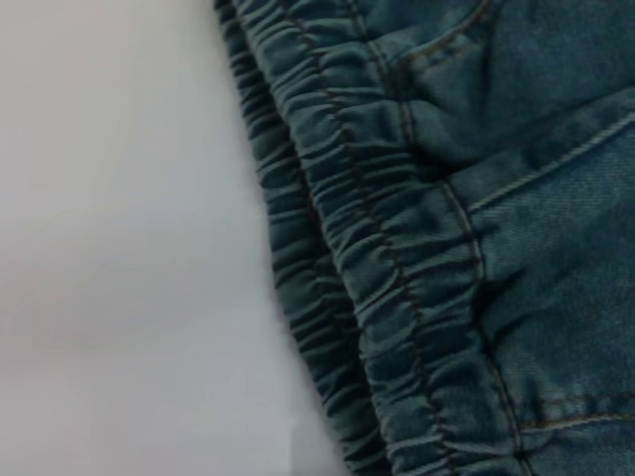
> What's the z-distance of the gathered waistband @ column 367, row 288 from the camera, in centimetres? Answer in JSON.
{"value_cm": 18.3}
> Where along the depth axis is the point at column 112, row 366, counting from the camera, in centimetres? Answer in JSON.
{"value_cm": 19.8}
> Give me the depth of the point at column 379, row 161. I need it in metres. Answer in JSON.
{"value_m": 0.193}
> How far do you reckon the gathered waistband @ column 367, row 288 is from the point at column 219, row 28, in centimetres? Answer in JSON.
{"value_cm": 10.8}
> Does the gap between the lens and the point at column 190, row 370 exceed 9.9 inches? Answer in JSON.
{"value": false}
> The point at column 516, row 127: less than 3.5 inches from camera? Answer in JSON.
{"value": false}
